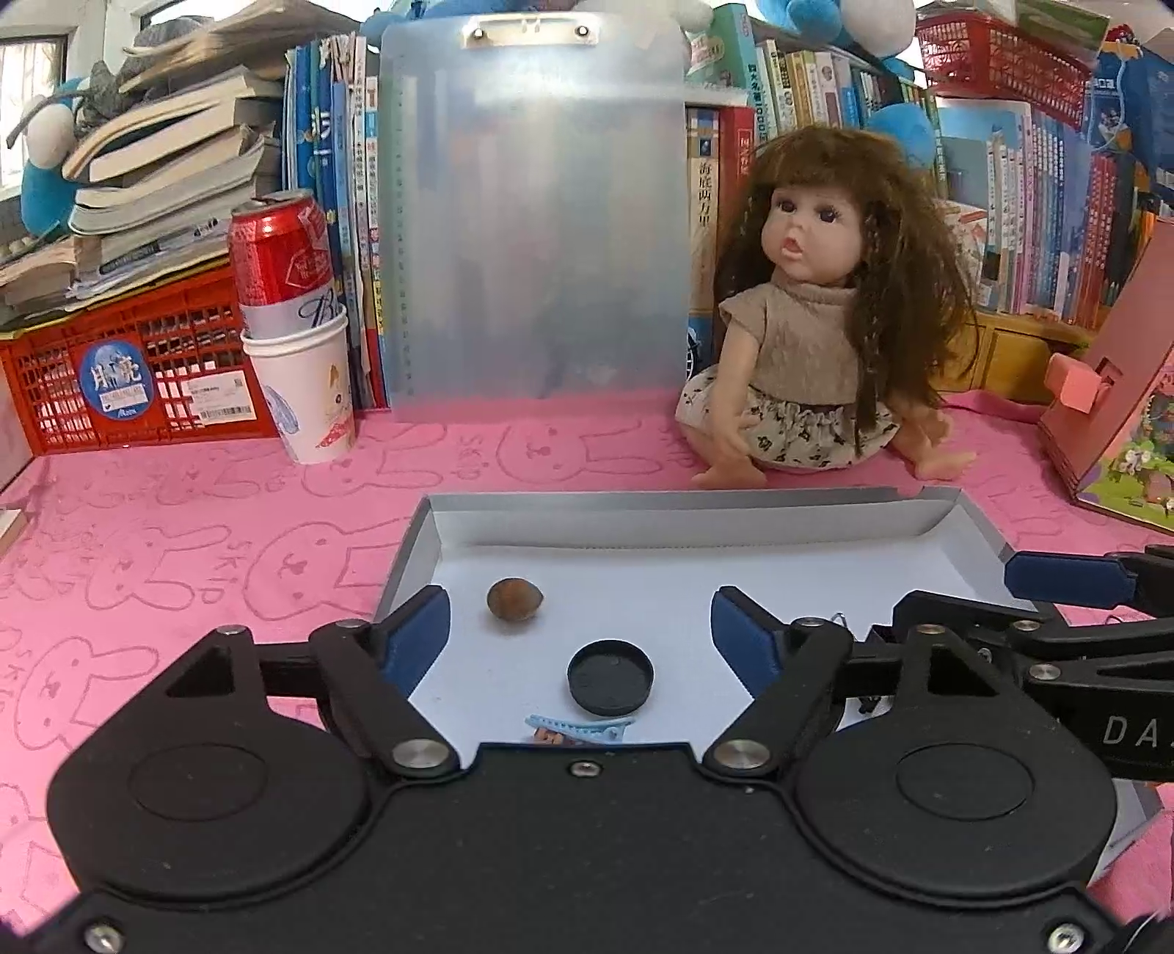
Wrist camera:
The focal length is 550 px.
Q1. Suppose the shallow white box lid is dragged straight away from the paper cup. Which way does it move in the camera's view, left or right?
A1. right

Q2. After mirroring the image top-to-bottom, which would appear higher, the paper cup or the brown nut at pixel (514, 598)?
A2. the brown nut

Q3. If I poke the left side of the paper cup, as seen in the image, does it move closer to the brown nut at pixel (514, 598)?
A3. yes

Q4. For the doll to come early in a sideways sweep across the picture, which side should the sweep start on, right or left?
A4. right

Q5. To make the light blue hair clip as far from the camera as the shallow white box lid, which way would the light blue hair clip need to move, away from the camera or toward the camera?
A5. away from the camera

